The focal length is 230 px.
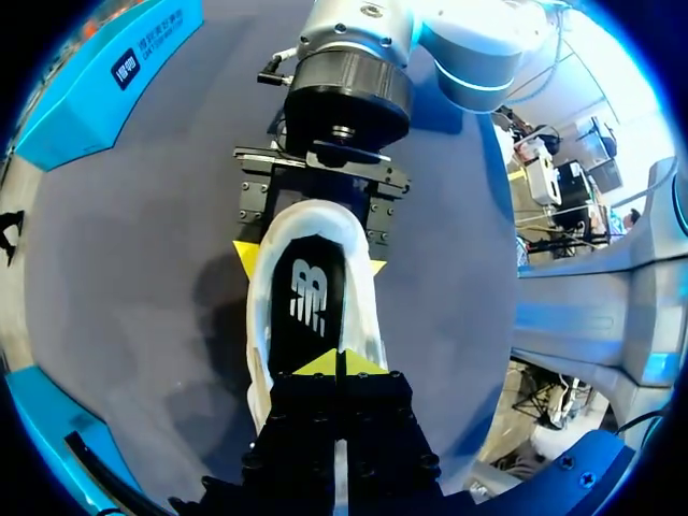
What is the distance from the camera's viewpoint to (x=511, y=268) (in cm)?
28.9

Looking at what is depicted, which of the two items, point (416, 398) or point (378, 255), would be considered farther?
point (416, 398)

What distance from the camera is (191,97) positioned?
0.637ft

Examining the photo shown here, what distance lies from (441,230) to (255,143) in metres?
0.240

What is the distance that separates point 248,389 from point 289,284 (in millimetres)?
119

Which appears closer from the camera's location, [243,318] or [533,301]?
[243,318]

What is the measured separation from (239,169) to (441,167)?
0.827 feet

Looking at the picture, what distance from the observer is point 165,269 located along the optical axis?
181mm

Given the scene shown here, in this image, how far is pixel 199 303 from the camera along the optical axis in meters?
0.188

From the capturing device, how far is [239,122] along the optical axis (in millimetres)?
210

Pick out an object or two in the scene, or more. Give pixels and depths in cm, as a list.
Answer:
- black insole (305,301): 17.6 cm

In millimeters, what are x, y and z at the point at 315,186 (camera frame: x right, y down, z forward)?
(-28, -80, 226)

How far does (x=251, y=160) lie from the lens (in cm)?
13.9

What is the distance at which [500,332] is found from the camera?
0.901ft

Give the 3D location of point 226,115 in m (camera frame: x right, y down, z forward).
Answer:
(-0.140, -0.179, 0.206)

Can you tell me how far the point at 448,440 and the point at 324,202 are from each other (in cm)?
37.4

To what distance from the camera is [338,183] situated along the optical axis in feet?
0.761

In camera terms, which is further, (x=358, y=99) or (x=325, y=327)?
(x=325, y=327)
